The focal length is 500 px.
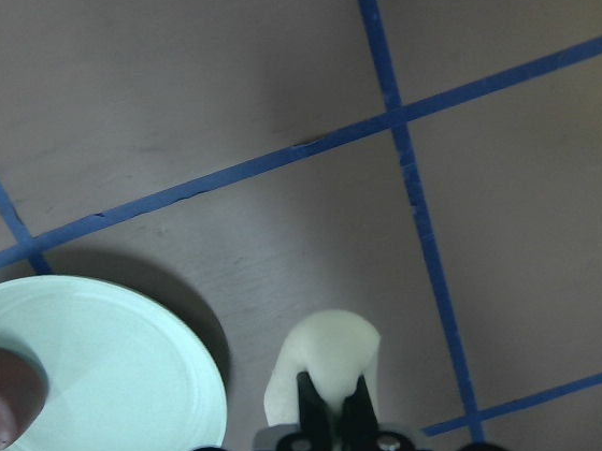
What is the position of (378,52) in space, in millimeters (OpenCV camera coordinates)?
(44, -98, 281)

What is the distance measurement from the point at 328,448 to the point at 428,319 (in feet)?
0.793

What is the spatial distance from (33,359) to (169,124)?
186mm

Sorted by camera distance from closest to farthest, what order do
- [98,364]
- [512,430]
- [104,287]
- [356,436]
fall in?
[356,436] → [104,287] → [98,364] → [512,430]

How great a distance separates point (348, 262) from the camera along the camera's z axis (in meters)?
0.325

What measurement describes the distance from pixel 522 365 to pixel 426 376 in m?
0.071

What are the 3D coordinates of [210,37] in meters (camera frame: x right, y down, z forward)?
(-0.050, -0.104, 0.273)

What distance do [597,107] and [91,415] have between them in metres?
0.387

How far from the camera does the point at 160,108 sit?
284 mm

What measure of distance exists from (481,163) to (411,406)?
0.184 metres

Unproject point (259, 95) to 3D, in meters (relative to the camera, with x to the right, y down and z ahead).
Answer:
(-0.024, -0.075, 0.285)

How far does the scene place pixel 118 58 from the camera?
0.274 metres

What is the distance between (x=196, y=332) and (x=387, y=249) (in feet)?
0.459

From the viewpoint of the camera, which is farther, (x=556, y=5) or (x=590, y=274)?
(x=590, y=274)

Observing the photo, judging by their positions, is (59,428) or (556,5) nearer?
(556,5)

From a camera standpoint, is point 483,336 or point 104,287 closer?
point 104,287

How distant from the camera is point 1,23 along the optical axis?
264 millimetres

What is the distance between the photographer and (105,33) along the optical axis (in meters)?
0.269

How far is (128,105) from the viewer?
28.2 centimetres

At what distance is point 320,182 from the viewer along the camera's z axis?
1.000 feet

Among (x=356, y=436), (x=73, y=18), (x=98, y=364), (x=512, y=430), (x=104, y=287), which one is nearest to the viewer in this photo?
(x=356, y=436)

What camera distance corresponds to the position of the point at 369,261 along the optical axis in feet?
1.067

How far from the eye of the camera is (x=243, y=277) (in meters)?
0.324
